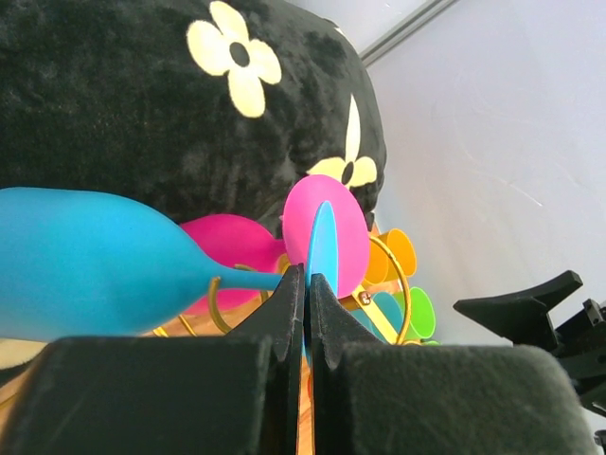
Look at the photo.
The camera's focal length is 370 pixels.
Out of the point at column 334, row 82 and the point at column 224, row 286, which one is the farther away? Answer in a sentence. Of the point at column 334, row 82 and the point at column 224, row 286, the camera is farther from the point at column 334, row 82.
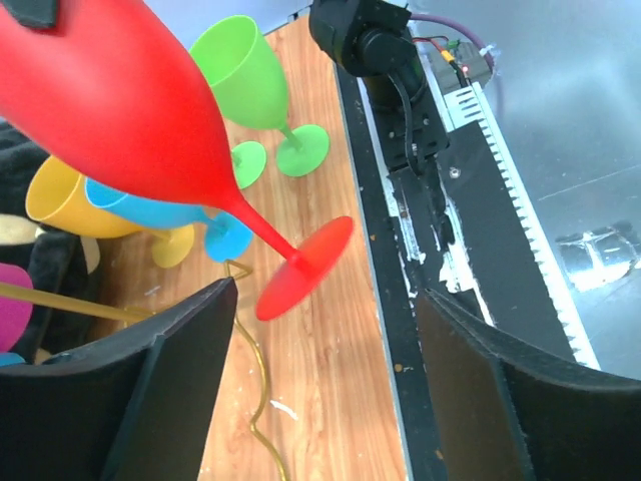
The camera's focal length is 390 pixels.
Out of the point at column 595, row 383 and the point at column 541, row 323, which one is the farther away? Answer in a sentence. Of the point at column 595, row 383 and the point at column 541, row 323, the camera is farther from the point at column 541, row 323.
